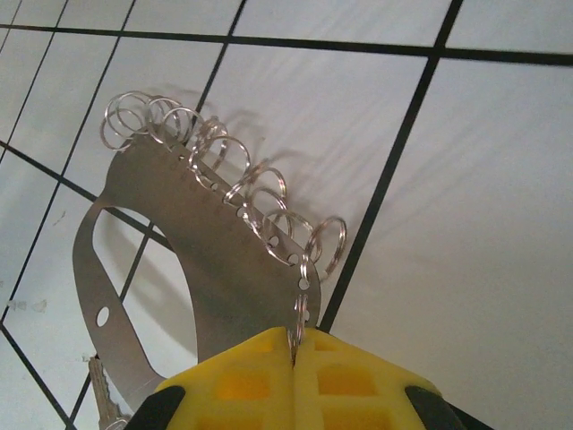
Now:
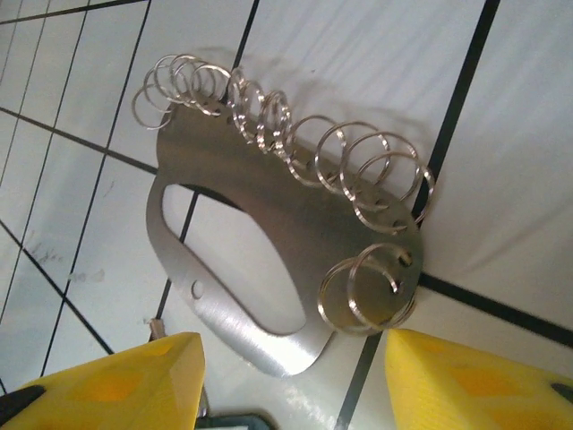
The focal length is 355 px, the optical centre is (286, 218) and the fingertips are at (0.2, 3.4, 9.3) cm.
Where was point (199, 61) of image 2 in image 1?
[163, 99]
